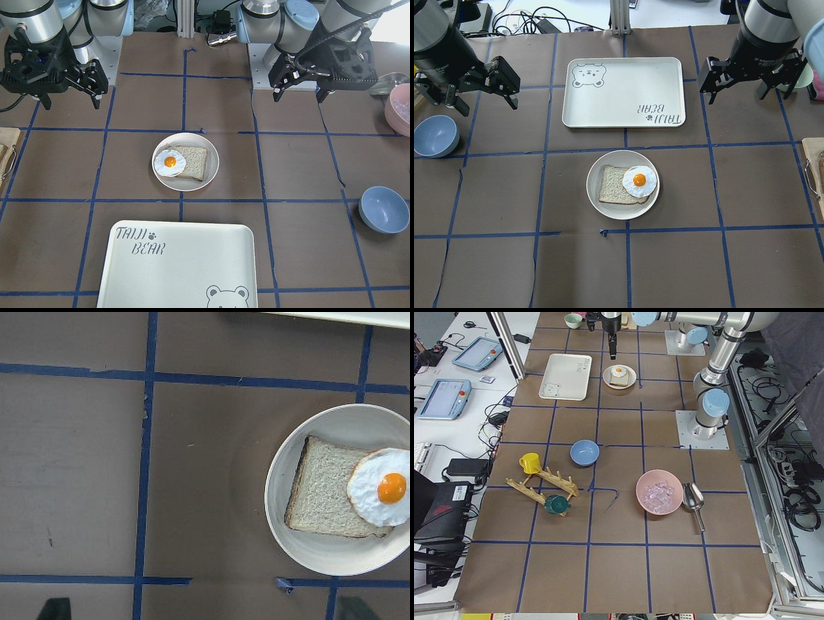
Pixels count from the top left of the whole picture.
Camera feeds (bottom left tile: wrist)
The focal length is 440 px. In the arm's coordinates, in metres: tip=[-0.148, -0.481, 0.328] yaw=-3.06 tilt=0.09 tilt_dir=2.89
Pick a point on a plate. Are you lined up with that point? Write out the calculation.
Plate: pixel (352, 417)
Going straight down, the gripper lands at: (155, 461)
Error right in the image ≈ 0.219 m
Error up in the image ≈ 0.045 m
Image right, in the arm's axes = (cos(yaw), sin(yaw)) = (cos(-3.06), sin(-3.06)) = (-0.997, -0.082)
Image up, in the arm's axes = (-sin(yaw), cos(yaw)) = (0.082, -0.997)
Move = error right * image right + error up * image up = 0.219 * (-0.997, -0.082) + 0.045 * (0.082, -0.997) = (-0.215, -0.063) m
Target = tip + move = (-0.148, -0.481) + (-0.215, -0.063) = (-0.363, -0.544) m
Length of the move = sqrt((-0.215)^2 + (-0.063)^2) = 0.224 m
Lined up (within 0.02 m)? 0.224 >= 0.02, so no
